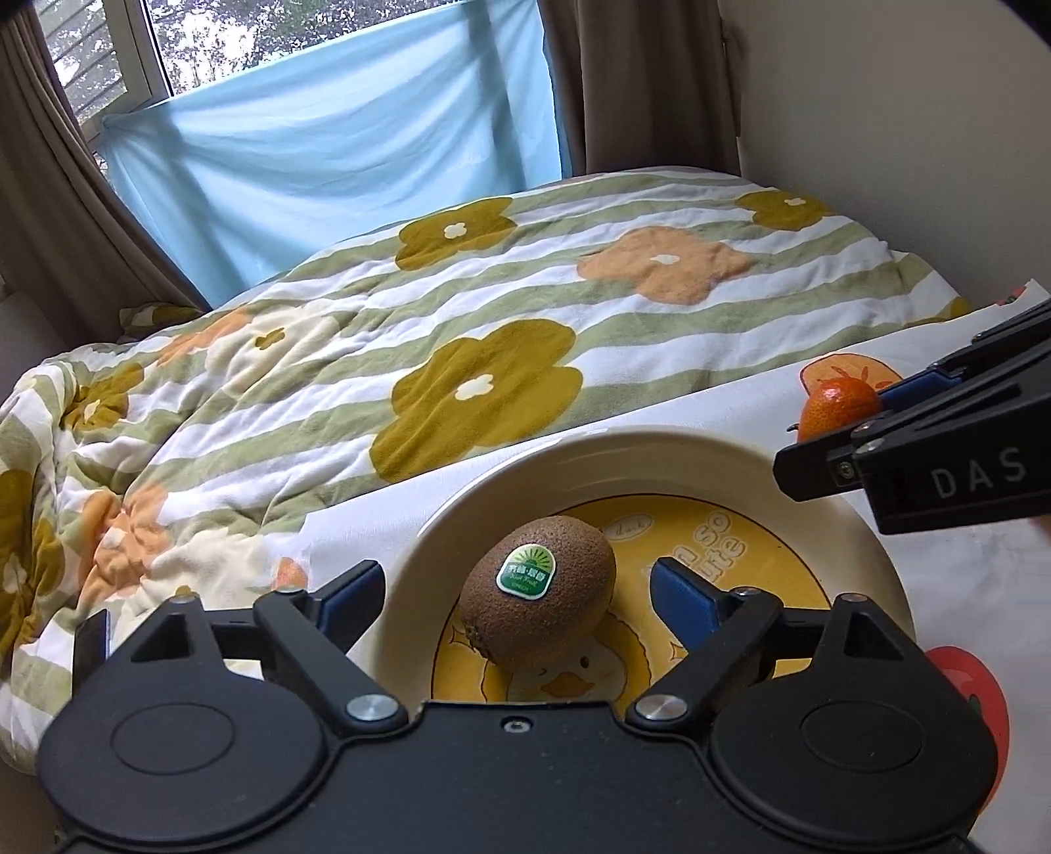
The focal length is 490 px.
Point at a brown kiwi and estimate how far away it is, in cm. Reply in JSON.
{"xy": [516, 632], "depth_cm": 15.3}
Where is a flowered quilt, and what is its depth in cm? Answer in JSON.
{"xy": [162, 464], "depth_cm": 64.0}
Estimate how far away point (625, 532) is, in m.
0.204
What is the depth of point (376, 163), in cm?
114.5
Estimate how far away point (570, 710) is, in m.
0.062
